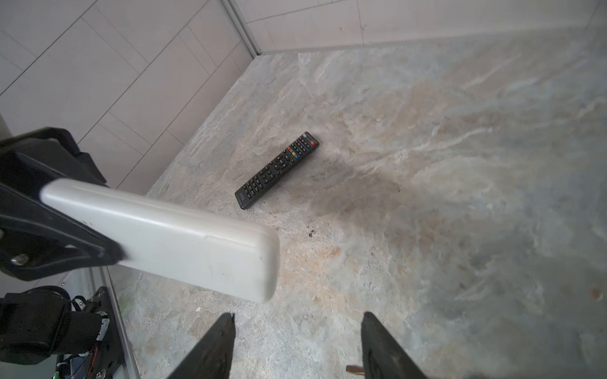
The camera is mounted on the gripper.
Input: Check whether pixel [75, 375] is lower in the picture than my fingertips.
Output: Yes.
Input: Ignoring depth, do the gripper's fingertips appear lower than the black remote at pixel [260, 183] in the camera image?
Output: Yes.
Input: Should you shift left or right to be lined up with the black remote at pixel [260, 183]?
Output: Easy: left.
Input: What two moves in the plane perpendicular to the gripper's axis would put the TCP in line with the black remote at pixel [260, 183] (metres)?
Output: Move 0.054 m left and 0.054 m down.
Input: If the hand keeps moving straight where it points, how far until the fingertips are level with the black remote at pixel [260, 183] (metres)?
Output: Approximately 0.295 m.
